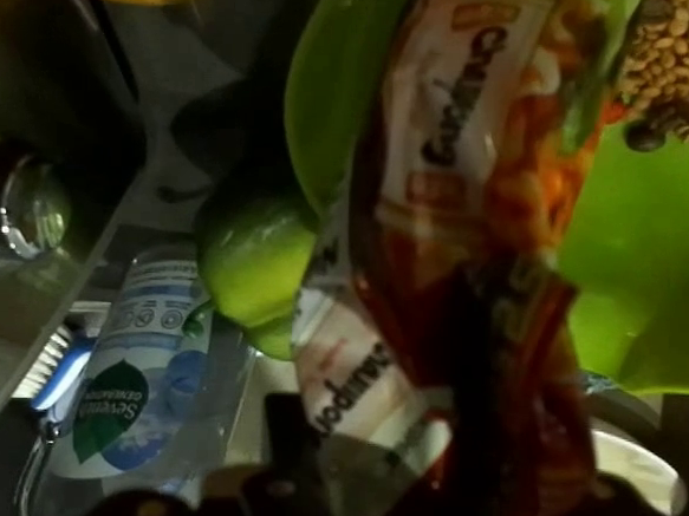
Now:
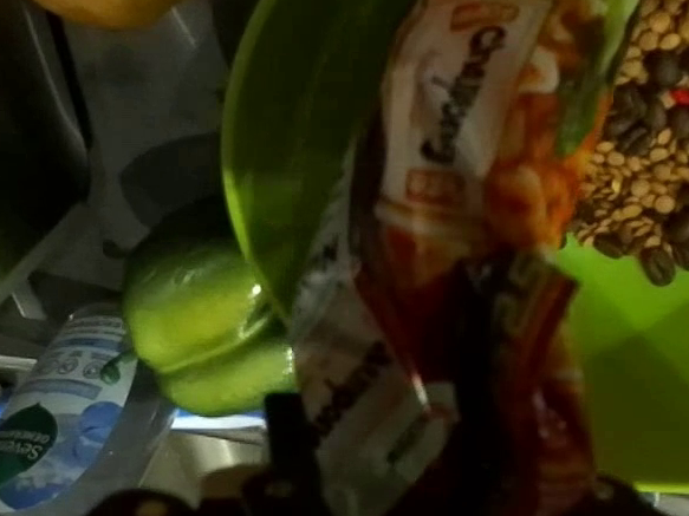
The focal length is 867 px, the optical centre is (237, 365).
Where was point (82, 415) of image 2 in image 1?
[168, 367]
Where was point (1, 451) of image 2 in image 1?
[97, 413]
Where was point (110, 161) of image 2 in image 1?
[158, 110]
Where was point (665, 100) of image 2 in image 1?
out of view
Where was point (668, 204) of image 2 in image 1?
out of view
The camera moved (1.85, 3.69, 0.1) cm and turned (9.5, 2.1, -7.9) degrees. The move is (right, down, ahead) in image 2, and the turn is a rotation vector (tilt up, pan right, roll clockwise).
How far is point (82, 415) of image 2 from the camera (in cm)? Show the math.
Same point in image 1: (168, 367)
Lens distortion: small
Without the rotation = (168, 367) rotated by (-9.5, -2.1, 7.9) degrees = (125, 500)
Shift in y = 500 - 415 = 85 px
Pixels from centre = 500 - 365 = 135 px
Depth = (focal length * move down - pixels from centre * move ahead) / shift = (867 * 3.69 - 135 * 0.1) / 85 = (3199.23 - 13.5) / 85 = 3185.73 / 85 = 37.5 cm
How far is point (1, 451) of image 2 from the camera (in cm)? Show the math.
Same point in image 1: (97, 413)
Lens distortion: small
Without the rotation = (97, 413) rotated by (-9.5, -2.1, 7.9) degrees = (45, 538)
Shift in y = 538 - 451 = 87 px
Pixels from centre = 538 - 365 = 173 px
Depth = (focal length * move down - pixels from centre * move ahead) / shift = (867 * 3.69 - 173 * 0.1) / 87 = (3199.23 - 17.3) / 87 = 3181.93 / 87 = 36.6 cm
